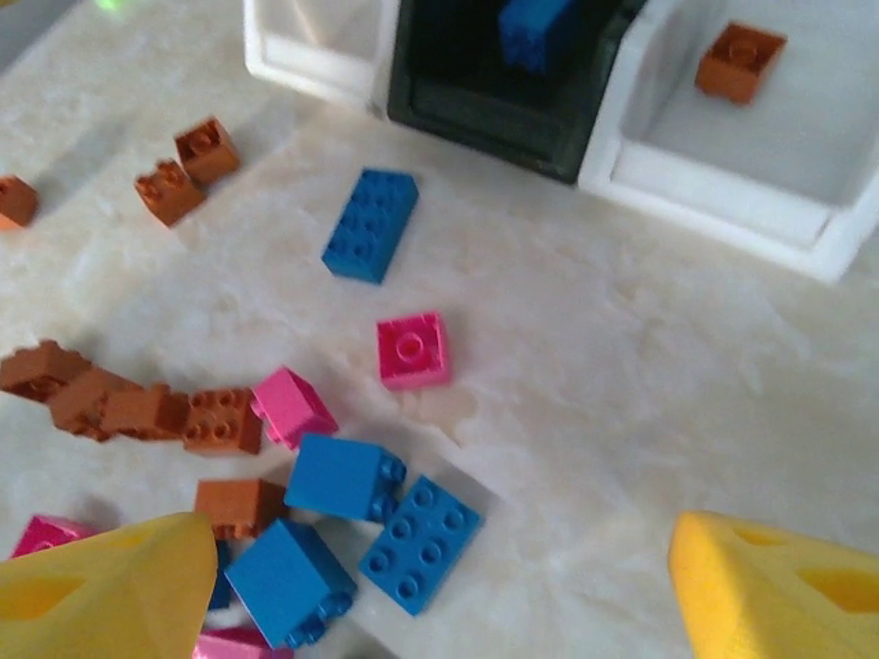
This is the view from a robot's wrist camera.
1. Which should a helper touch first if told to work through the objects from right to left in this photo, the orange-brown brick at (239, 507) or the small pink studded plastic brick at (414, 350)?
The small pink studded plastic brick.
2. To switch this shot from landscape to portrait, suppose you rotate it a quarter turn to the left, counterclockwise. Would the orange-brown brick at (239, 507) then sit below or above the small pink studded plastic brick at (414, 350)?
Below.
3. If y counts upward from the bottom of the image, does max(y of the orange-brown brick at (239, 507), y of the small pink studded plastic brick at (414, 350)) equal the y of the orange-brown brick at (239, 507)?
No.
